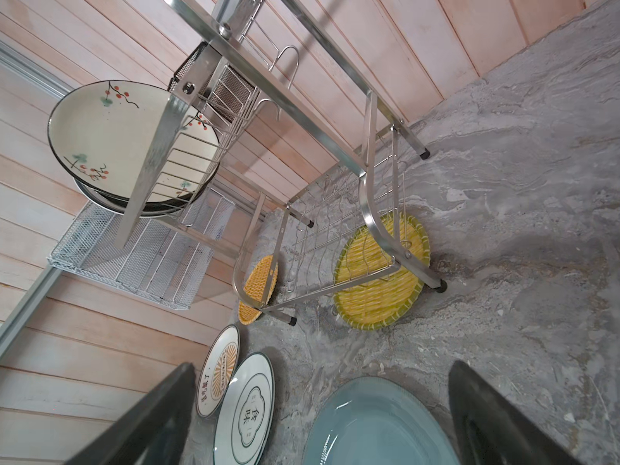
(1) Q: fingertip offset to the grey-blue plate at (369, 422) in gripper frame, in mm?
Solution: right: 60mm; down: 241mm; forward: 114mm
